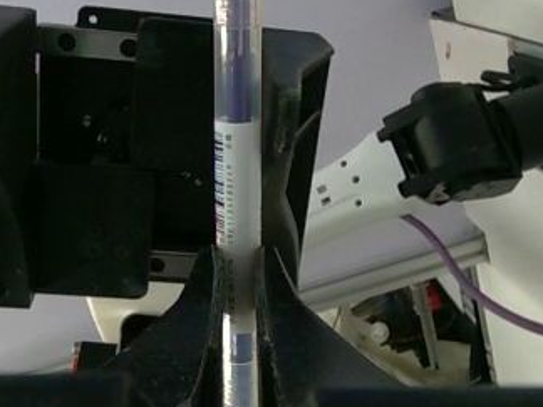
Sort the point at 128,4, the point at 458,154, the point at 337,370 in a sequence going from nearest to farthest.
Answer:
the point at 337,370 < the point at 458,154 < the point at 128,4

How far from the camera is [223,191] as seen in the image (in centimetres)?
13.7

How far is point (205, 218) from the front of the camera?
23.5 cm

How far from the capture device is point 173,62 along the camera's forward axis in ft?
0.67

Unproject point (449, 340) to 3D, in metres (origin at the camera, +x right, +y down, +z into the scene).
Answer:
(0.420, 0.323, 1.590)

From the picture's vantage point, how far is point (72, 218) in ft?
0.72

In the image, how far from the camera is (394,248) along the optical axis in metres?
0.85

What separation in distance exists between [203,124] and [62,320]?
2.271 ft

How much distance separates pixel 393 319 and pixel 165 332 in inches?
62.85

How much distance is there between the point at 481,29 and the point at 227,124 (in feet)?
1.96

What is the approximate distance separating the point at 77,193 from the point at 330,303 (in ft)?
2.14

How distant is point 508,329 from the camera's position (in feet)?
2.83

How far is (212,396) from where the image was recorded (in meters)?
0.07

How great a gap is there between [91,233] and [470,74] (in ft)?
1.90

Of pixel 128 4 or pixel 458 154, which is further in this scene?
pixel 128 4

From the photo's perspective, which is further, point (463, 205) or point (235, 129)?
point (463, 205)

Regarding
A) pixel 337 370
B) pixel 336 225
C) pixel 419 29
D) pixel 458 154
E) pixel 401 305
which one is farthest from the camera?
pixel 401 305

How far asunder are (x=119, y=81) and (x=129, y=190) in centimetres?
3.6

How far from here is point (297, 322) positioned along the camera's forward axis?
0.10m

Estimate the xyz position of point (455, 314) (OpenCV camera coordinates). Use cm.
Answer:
(42.2, 25.3, 154.8)

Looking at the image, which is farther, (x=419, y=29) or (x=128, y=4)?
(x=419, y=29)

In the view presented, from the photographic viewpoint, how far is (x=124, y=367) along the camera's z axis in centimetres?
8.1

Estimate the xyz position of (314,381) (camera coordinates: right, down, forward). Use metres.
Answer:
(0.005, 0.020, 0.076)
